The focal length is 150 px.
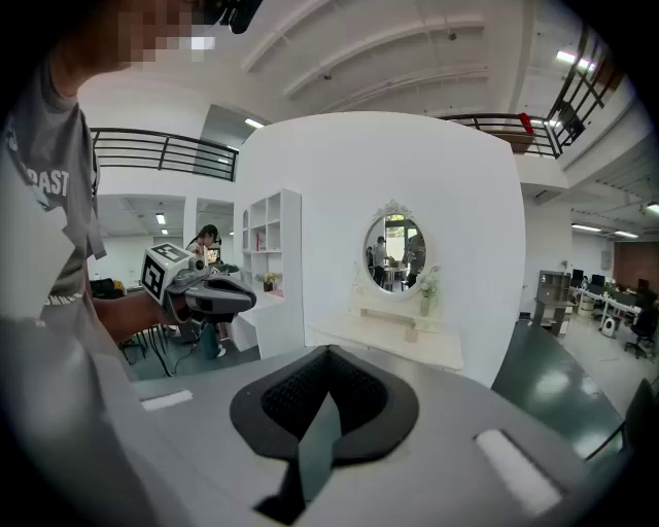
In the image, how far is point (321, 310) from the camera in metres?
1.588

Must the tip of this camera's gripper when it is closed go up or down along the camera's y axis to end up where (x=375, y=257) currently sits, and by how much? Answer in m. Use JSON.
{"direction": "up", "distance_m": 0.110}

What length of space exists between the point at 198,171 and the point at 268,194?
85.95 inches

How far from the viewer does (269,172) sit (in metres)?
1.990

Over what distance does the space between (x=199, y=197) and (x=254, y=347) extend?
2.882 metres

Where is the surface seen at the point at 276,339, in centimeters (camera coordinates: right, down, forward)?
(-55.2, 77.0, 148.0)

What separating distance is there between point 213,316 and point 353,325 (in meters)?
0.936

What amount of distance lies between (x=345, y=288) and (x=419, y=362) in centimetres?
85.6

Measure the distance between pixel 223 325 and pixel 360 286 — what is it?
2077mm

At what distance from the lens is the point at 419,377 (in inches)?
21.56

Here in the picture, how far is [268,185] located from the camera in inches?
79.14

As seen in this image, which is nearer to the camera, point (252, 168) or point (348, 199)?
point (348, 199)

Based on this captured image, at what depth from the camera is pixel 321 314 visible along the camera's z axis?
5.224ft

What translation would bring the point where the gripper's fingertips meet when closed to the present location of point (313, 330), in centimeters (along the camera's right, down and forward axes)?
(-10.6, 40.8, 92.9)

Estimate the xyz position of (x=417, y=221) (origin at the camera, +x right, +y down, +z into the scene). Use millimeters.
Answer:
(602, -297, 962)

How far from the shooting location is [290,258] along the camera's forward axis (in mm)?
1602

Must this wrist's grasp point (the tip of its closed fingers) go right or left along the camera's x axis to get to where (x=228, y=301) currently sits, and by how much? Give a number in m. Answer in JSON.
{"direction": "left", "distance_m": 0.139}

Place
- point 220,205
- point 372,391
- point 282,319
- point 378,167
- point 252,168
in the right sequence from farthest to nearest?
point 220,205, point 252,168, point 282,319, point 378,167, point 372,391

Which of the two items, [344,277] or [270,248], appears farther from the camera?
[270,248]

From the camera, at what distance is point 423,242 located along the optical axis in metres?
0.972

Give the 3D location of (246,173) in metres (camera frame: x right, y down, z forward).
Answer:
(-1.539, -1.702, 2.437)

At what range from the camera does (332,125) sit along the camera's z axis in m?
1.313

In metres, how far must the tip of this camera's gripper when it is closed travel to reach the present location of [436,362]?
0.800

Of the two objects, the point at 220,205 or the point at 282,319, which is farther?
the point at 220,205

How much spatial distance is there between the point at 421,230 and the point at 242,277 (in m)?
2.397

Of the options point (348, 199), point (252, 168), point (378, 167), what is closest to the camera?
point (378, 167)

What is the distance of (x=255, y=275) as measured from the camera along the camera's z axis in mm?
1866
